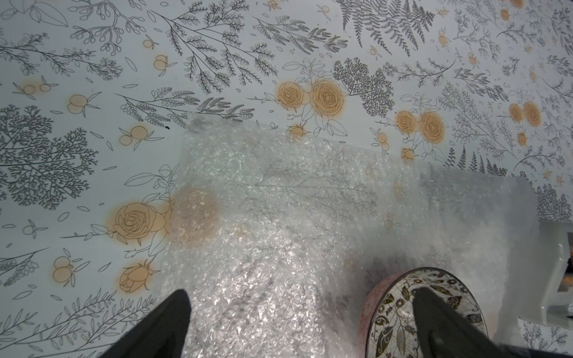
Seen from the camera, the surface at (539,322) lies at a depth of 26.4 centimetres.
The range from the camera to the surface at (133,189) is 19.0 centimetres.
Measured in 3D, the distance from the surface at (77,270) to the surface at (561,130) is 65.0 centimetres.
